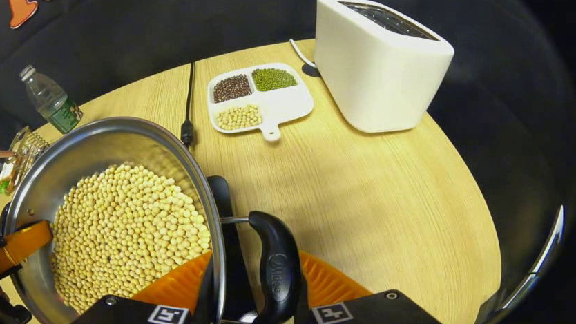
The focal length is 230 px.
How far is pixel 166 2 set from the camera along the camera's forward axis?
279 millimetres

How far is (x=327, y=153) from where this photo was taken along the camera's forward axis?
295 millimetres

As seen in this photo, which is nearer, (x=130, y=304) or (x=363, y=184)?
(x=130, y=304)

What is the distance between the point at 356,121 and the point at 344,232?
16.0cm

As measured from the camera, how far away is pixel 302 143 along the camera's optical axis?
30.3 cm

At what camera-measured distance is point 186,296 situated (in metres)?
0.08

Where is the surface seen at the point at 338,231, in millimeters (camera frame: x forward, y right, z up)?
(241, 61, -91)

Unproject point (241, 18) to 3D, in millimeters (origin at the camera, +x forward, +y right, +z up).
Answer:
(376, -84, 353)

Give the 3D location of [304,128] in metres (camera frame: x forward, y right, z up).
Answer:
(0.316, 0.024, 0.055)

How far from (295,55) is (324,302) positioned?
1.550 ft

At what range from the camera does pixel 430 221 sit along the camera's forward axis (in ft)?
0.78

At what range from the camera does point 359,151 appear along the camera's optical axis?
0.30 metres

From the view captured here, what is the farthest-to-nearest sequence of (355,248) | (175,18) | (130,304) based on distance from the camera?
1. (175,18)
2. (355,248)
3. (130,304)

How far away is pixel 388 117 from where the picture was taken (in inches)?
10.73

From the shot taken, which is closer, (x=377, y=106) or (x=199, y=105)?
(x=377, y=106)

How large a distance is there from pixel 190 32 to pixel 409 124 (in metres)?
0.47

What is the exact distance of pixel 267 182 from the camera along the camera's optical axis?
0.891ft

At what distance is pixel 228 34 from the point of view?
404 mm

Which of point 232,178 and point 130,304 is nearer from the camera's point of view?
point 130,304

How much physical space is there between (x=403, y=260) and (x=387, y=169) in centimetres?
13.7

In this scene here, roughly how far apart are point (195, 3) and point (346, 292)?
528 mm

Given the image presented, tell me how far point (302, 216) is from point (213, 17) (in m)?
0.46

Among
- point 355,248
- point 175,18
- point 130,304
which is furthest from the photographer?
point 175,18
